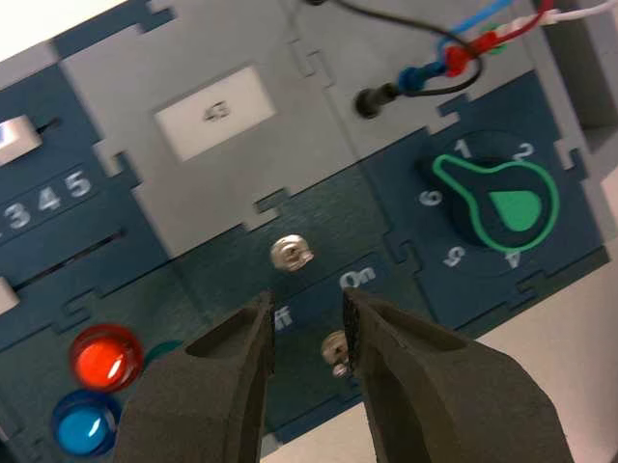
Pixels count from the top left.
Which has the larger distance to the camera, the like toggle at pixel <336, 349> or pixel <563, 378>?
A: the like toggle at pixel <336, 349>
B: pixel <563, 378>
B
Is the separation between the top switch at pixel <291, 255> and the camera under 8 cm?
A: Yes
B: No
B
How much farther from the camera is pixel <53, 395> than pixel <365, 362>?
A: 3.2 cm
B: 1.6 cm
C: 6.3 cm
C
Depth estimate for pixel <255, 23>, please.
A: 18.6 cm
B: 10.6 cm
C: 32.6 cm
A
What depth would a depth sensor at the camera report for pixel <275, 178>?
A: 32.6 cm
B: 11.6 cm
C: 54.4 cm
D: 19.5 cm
D
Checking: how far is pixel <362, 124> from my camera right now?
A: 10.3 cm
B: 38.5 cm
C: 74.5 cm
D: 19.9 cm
D
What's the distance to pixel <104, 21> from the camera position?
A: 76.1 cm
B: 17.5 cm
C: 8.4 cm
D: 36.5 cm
B
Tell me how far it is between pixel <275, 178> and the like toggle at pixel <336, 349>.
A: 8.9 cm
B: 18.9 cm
A
